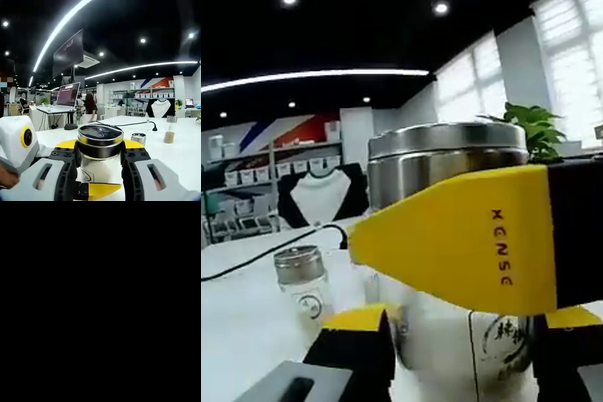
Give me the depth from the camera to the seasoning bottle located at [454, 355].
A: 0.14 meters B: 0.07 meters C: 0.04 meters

B

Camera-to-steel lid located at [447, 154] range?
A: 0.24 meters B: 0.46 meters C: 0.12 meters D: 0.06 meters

D

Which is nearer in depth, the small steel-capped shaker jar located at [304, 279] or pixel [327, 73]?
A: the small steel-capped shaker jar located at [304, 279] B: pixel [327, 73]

A

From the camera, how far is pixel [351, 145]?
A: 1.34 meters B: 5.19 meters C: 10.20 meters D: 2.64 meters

B

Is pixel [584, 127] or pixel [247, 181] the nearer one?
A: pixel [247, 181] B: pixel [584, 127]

B

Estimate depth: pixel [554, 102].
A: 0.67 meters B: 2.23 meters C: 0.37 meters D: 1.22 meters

B

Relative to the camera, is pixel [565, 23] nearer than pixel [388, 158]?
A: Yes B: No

B

